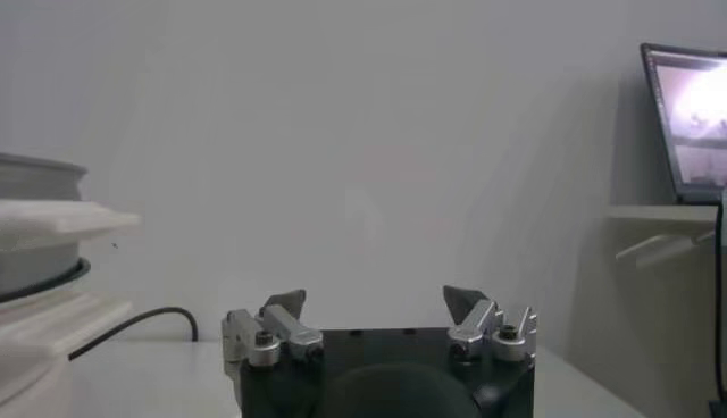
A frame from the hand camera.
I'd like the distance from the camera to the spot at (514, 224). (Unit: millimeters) 658 mm.
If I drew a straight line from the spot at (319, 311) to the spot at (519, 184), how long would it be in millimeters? 406 mm.
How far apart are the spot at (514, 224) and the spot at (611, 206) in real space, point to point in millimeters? 201 mm.
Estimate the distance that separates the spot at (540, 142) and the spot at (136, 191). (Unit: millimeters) 658 mm.
